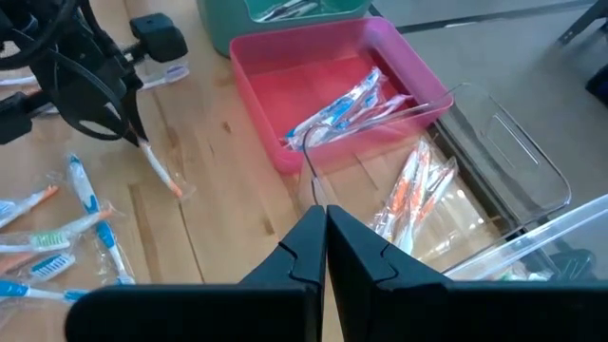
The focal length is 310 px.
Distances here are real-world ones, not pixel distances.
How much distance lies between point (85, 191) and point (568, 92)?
8.744ft

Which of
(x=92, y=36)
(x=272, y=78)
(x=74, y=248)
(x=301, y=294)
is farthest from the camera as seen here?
(x=272, y=78)

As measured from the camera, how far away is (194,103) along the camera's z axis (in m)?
0.409

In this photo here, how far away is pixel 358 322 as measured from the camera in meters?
0.073

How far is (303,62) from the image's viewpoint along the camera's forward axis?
47.4 cm

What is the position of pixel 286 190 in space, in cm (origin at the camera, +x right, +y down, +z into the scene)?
(-1.9, 2.6, 37.1)

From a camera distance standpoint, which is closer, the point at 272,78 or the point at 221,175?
the point at 221,175

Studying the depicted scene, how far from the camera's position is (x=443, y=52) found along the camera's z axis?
78.98 inches

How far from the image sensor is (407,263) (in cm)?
6.6

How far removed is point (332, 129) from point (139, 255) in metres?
0.264

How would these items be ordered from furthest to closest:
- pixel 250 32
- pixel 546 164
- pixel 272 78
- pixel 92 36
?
pixel 272 78, pixel 250 32, pixel 546 164, pixel 92 36

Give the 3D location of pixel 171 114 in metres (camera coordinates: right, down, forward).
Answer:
(-0.167, -0.069, 0.394)

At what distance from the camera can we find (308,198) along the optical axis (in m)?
0.371

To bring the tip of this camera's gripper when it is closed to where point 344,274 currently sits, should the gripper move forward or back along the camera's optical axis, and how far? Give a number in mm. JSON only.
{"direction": "back", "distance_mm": 25}

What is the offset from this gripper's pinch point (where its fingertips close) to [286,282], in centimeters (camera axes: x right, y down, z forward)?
(-1.4, 0.3, -5.1)

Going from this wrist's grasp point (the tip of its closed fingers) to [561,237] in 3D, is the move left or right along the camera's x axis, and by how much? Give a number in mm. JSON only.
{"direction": "right", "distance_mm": 185}

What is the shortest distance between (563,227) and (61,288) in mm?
424

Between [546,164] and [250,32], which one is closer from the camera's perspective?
[546,164]

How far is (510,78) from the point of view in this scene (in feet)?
6.553

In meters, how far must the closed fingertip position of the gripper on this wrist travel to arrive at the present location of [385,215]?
0.269

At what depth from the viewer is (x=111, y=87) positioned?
10.50 inches

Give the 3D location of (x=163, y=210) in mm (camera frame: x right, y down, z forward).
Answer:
(-149, 45, 331)

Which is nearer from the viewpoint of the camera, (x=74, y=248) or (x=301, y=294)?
(x=301, y=294)

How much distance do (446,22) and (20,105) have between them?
2.517m

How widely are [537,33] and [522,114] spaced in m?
0.965

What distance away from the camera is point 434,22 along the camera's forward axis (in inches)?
85.17

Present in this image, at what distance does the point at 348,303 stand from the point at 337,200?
297 millimetres
